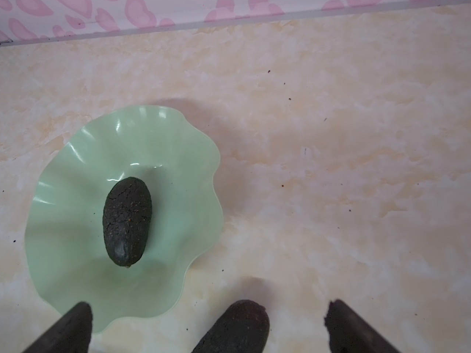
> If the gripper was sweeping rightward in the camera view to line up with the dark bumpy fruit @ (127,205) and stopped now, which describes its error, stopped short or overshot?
overshot
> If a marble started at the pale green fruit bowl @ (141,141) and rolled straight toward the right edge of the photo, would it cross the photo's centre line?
yes
